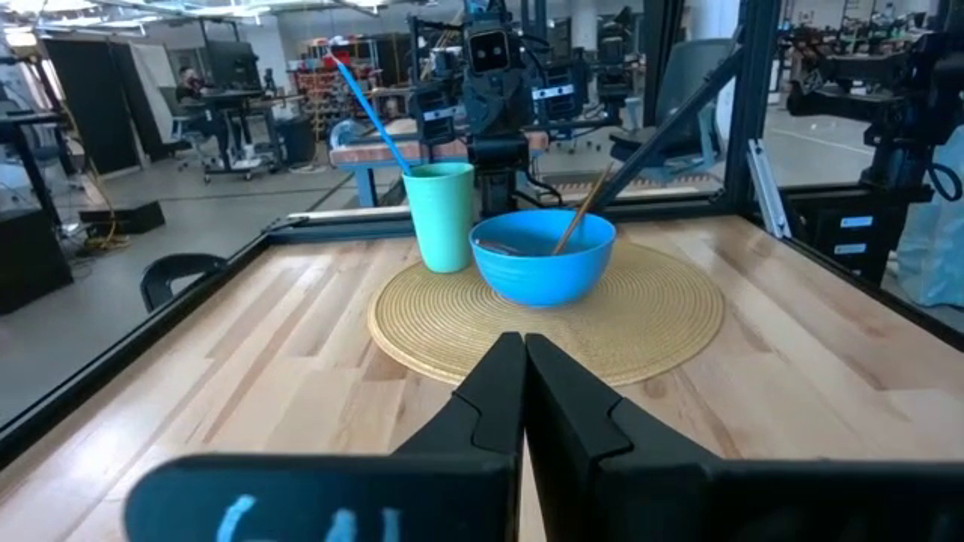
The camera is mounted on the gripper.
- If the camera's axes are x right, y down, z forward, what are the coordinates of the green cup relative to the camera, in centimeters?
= -5.1, -10.8, 55.4
